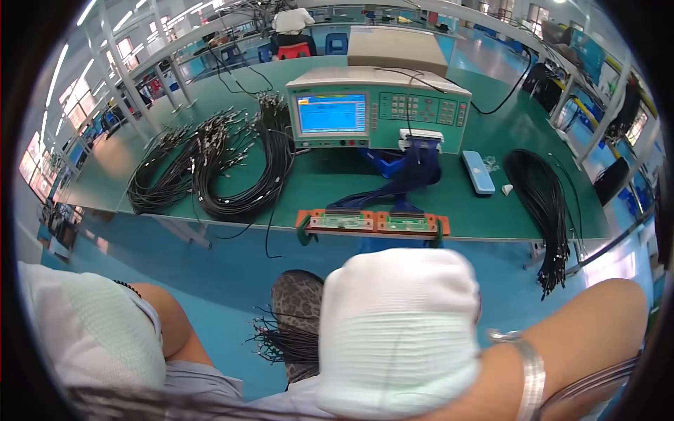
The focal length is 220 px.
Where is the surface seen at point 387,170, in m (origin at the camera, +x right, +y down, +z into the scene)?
(0.112, -0.113, 0.530)

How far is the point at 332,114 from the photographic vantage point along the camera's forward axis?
0.455m

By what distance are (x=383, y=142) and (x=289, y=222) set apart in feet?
0.978

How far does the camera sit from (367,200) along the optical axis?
50.8 centimetres

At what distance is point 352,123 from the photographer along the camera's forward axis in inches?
18.36

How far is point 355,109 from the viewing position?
441 mm

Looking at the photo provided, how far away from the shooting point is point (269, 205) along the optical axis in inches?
20.04

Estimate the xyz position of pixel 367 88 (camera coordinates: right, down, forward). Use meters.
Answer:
(0.049, -0.266, 0.395)

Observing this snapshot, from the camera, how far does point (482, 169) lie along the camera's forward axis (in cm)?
53.5

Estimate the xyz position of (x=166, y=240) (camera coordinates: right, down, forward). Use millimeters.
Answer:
(-1400, 198, 1262)

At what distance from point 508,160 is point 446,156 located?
0.869 feet

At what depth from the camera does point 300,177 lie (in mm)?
585

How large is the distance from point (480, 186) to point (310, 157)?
1.639 feet

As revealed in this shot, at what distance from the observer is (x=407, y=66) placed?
612 mm

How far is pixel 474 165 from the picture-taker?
0.543 metres

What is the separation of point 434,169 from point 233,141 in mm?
670

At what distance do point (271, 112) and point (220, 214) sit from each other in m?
0.427
